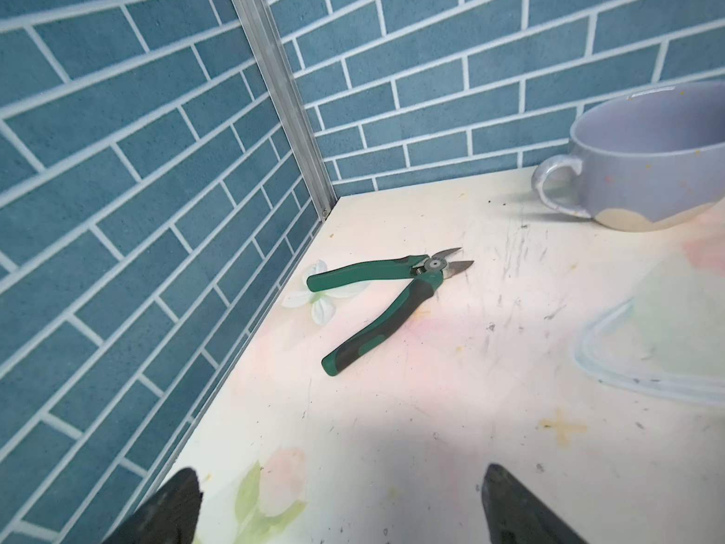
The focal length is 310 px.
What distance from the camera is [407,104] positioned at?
1.564 ft

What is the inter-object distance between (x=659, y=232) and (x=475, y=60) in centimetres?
27.4

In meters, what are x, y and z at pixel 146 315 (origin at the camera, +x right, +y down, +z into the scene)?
(-0.223, 0.042, 0.301)

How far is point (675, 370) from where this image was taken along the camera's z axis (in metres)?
0.210

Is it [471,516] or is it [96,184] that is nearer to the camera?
[471,516]

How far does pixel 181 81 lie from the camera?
1.148 ft

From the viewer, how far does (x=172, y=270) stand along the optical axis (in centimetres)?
32.9

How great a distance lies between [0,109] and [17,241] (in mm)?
88

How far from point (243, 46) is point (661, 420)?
56.3cm

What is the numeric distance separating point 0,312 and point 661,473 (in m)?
0.432

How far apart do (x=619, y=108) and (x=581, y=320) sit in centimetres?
19.9

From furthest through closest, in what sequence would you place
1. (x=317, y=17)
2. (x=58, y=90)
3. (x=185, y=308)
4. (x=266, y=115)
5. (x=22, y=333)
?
(x=266, y=115)
(x=317, y=17)
(x=185, y=308)
(x=58, y=90)
(x=22, y=333)

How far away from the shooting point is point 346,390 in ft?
0.866

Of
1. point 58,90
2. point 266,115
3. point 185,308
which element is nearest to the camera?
point 58,90

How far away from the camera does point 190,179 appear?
1.166 ft

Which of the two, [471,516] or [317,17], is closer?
[471,516]

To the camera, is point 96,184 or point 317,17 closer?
point 96,184

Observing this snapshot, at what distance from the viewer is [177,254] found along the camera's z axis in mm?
336

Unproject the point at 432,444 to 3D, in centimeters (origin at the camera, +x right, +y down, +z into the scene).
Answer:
(4.8, 11.3, 21.3)

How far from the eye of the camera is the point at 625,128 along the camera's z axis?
321mm

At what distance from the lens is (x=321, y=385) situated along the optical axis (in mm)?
274

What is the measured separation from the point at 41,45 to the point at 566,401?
0.457m

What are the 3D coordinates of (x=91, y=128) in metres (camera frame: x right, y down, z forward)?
(-0.239, -0.118, 0.266)
